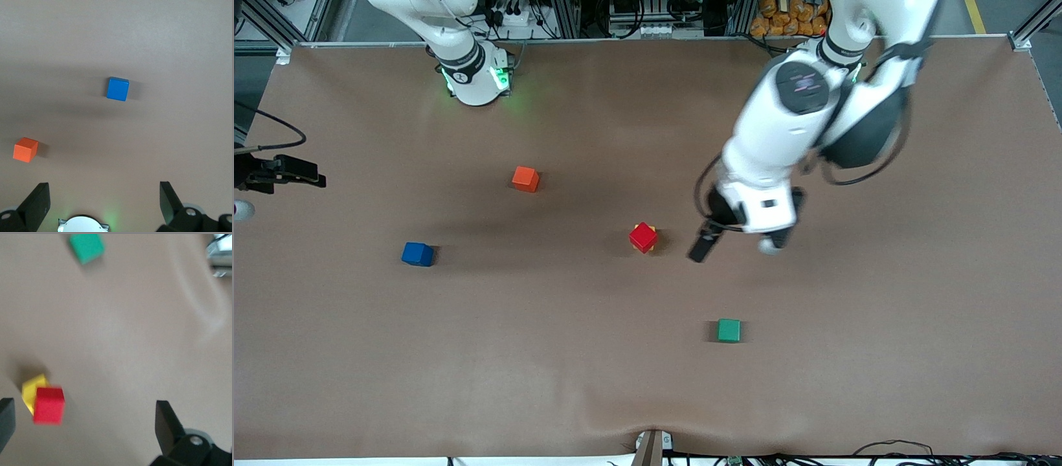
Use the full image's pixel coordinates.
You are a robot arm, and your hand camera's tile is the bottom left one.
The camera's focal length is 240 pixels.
Q: Does the red block at [49, 405] lie left or right of the jaws?
A: left
Q: Does the yellow block at [31, 389] lie left or right of the jaws?
A: left
Q: Up or down from the gripper's aim in the wrist cam: how far to the green cube at [87, 243] (cm)?
A: 18.1 cm up
Q: How far does the TCP still need to travel forward to reach the level of the green cube at [87, 243] (cm)?
A: 27.3 cm
